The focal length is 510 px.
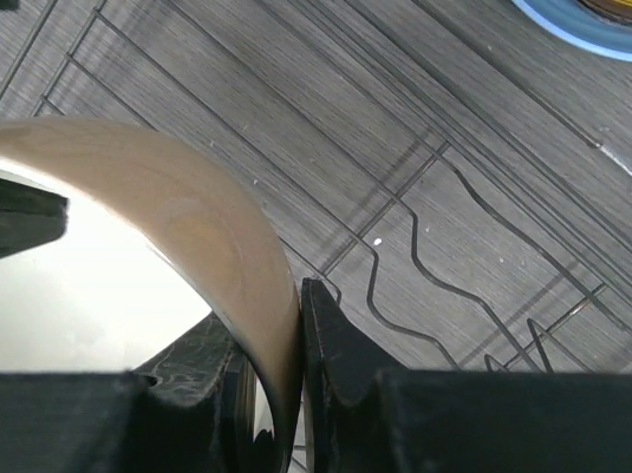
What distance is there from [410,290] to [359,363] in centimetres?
23.1

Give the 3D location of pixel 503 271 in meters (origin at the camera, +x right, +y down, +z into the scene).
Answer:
(0.107, 0.020, 0.298)

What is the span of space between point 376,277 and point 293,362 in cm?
21.3

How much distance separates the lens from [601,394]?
34 millimetres

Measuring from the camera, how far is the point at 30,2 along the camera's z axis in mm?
297

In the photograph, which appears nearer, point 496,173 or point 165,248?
point 165,248

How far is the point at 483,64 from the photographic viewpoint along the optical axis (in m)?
0.27

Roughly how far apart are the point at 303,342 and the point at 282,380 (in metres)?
0.01

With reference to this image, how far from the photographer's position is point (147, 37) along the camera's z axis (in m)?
0.29

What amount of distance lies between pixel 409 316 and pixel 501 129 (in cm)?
12.0

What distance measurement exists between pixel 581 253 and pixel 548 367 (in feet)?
0.23

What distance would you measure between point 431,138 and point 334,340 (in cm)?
21.3

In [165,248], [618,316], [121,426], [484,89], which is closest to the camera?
[121,426]

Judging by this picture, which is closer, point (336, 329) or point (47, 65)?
point (336, 329)

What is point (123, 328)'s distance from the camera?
146 millimetres

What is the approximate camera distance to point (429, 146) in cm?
28.6

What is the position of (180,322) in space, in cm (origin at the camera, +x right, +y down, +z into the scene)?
(-3.8, 2.4, 14.3)

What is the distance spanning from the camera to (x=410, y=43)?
0.27 m

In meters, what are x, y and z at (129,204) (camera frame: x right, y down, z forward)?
(-0.033, -0.006, 0.088)

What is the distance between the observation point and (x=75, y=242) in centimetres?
13.9

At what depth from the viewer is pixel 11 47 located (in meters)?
0.31

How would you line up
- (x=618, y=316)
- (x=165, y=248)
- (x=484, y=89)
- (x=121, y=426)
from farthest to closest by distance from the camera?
1. (x=618, y=316)
2. (x=484, y=89)
3. (x=165, y=248)
4. (x=121, y=426)

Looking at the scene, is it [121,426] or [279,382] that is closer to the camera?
[121,426]
